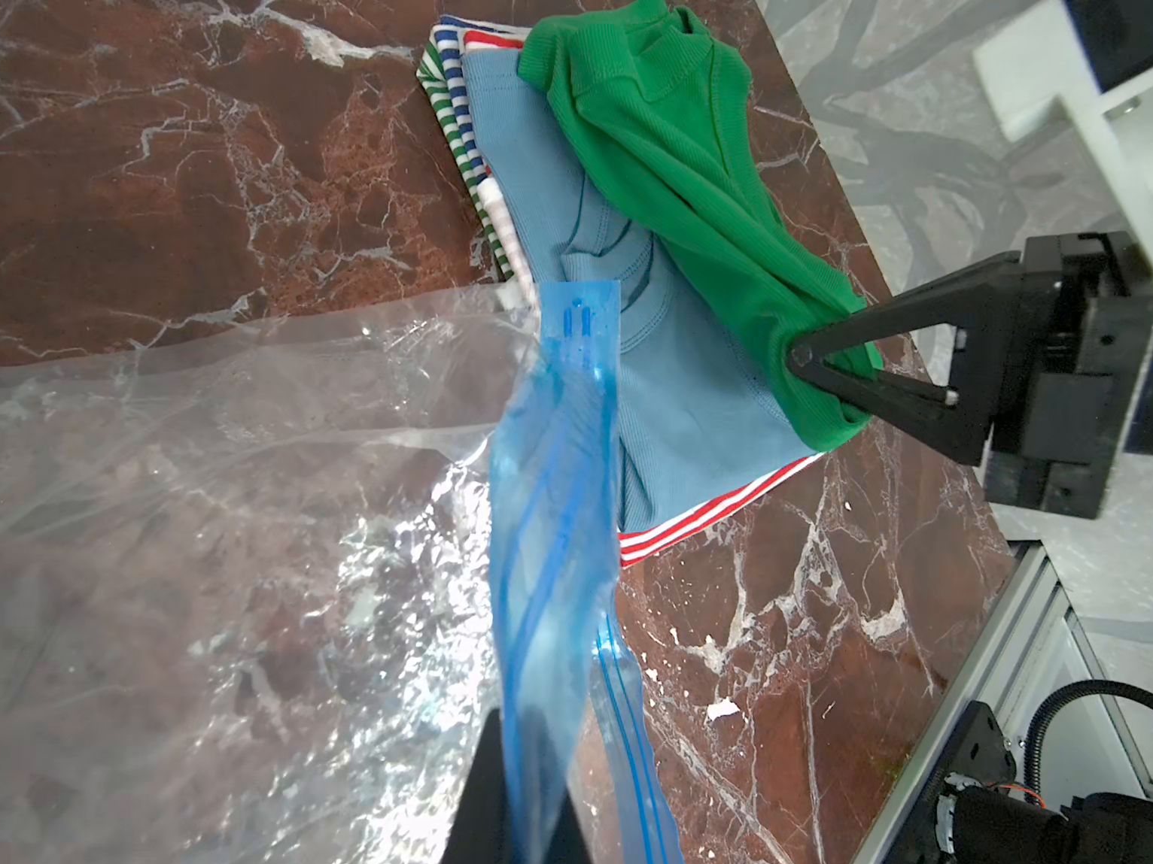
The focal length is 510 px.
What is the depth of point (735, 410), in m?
0.314
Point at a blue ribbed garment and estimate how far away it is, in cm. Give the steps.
Location: (706, 434)
Opposite edges: (512, 50), (717, 495)
Size in the image = √((717 - 512)² + (495 - 50)²) = 490 px
Real size ≈ 27.1 cm
Distance from the camera = focal length · real size / size in the image = 510 · 27.1 / 490 = 28.2 cm
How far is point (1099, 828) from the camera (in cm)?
32.1
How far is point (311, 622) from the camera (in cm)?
24.0
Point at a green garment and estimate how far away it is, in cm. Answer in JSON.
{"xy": [646, 86], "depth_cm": 28.7}
